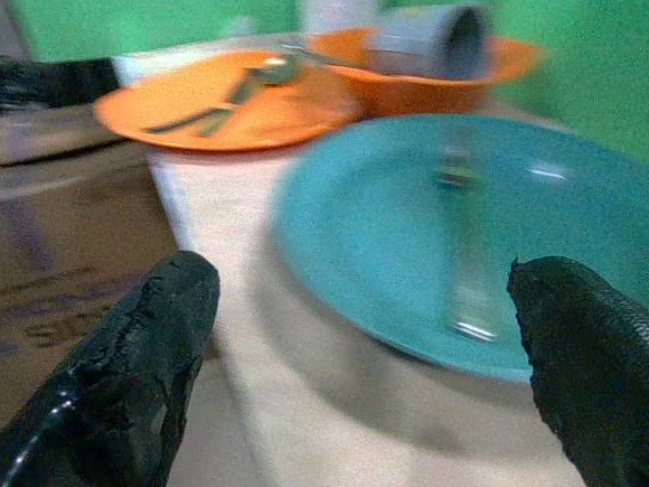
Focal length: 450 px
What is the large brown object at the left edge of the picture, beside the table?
It appears to be a cardboard box with printing on its side.
For the log: distance between point column 159, row 393 and the teal plate @ column 425, row 234? I need it in centimeters.
19.3 cm
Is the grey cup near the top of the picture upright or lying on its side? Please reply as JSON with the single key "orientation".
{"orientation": "lying on its side"}
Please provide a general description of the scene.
The photograph shows a pale tabletop holding colourful dishes and utensils, with a green backdrop behind it and a cardboard box to the left. Two dark gripper fingers reach in from the lower corners, and much of the image is blurred.
Does point column 561, row 312 appear deeper in the image than the teal plate @ column 425, row 234?
nope
